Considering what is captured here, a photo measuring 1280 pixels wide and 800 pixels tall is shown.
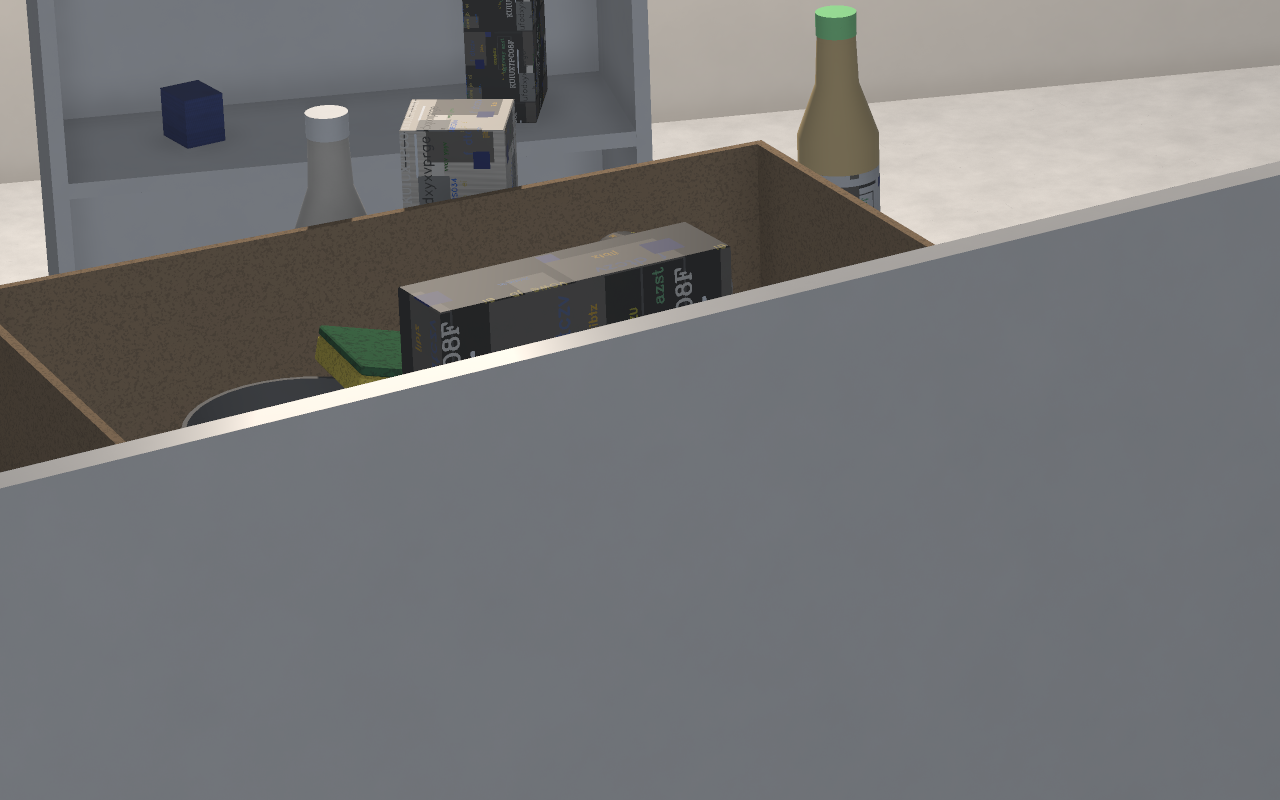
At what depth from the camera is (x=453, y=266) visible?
342.0cm

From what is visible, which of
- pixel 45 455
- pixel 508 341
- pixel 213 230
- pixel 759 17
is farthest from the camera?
pixel 759 17

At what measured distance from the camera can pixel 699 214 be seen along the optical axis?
3.495m

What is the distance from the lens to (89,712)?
265.6cm

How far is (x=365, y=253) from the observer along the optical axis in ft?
11.110

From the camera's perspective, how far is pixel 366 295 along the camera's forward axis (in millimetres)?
3397

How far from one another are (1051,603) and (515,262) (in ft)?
1.283

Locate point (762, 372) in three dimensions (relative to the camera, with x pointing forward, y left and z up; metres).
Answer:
(2.820, -0.070, 0.016)

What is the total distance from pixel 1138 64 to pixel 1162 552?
3.602 metres

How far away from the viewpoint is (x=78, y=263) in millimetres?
4706

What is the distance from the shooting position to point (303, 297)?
3.376m

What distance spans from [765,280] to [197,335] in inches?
16.96

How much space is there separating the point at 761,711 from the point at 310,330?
0.618m

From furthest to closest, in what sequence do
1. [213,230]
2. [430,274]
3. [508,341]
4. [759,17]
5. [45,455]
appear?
[759,17] > [213,230] > [430,274] > [45,455] > [508,341]

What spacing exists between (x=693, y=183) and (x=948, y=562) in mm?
621

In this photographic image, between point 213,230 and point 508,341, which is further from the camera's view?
point 213,230

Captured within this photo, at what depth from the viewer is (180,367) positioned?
3.352 meters

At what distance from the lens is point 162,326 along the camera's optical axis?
333.6 cm

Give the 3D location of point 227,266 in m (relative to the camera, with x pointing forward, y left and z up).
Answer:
(3.343, 0.279, 0.090)

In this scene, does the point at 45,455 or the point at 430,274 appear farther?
the point at 430,274

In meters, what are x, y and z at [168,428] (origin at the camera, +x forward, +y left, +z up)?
(3.363, 0.321, -0.019)

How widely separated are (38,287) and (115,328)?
0.065 m
